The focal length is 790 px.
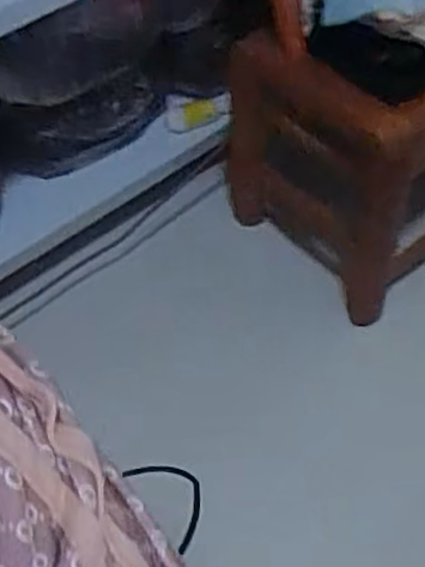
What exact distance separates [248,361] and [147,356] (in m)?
0.155

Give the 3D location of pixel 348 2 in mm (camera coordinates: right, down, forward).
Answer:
(151, -309, 900)

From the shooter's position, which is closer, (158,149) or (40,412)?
(40,412)

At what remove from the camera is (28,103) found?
1.050m

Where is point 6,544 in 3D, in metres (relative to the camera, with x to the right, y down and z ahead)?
(-0.057, 0.073, 0.216)

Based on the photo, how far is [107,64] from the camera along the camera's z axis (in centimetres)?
104.5

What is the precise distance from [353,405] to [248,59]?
0.517 m

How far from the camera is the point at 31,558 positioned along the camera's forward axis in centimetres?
22.3

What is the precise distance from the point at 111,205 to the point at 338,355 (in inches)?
16.00

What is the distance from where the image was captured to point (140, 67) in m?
1.133

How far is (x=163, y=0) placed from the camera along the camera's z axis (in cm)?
106.7

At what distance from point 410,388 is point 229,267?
0.324m

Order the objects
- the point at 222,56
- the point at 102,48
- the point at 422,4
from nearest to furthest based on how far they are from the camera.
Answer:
the point at 422,4 < the point at 102,48 < the point at 222,56

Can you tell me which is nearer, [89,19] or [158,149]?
[89,19]

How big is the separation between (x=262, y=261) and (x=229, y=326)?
0.369ft

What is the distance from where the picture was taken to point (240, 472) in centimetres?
120.8

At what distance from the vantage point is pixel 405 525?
1136 mm

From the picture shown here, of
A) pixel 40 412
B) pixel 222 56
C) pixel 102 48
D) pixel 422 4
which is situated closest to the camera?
pixel 40 412

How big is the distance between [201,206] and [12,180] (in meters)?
0.290

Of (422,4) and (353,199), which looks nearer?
(422,4)

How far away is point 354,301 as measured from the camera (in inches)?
44.95

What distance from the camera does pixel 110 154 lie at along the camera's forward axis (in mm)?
1176

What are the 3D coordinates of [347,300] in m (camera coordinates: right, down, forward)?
(0.196, 0.026, 1.152)
